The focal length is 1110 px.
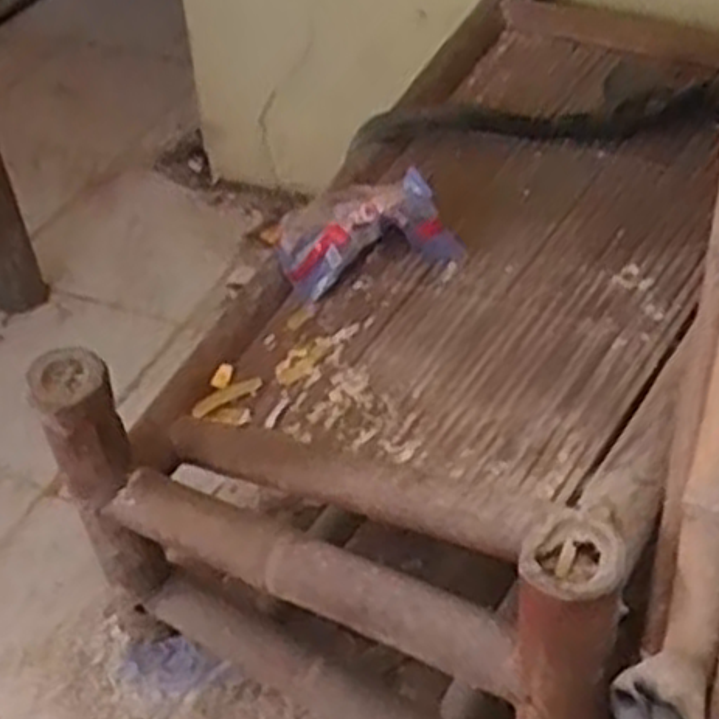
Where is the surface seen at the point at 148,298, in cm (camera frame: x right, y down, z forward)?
(-27.8, -8.0, 146.1)

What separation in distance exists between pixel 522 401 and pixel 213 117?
0.821m

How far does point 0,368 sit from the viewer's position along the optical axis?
4.471ft

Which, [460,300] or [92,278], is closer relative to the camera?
[460,300]

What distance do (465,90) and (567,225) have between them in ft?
0.764

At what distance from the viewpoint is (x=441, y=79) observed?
1.106m

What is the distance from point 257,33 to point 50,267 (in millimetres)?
417

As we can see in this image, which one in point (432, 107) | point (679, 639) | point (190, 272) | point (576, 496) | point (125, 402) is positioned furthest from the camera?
point (190, 272)

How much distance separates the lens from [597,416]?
77.0 cm

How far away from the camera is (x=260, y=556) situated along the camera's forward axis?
2.672 ft

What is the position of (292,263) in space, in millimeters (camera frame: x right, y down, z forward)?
(-56, -81, 939)

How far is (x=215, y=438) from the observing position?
0.883 meters

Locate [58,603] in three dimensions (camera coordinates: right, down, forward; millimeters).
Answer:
(-311, 252, 1136)

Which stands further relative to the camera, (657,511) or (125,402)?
(125,402)

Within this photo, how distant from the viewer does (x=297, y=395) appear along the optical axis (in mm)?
877

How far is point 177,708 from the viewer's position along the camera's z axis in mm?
1034

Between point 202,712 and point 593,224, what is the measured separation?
0.570 metres

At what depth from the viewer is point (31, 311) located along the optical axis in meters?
1.437

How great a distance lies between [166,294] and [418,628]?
2.666ft

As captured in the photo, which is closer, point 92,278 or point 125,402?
point 125,402

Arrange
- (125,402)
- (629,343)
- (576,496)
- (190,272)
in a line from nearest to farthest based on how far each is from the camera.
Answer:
(576,496), (629,343), (125,402), (190,272)

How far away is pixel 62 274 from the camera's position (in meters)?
1.477

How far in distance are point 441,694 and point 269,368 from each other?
1.104 feet
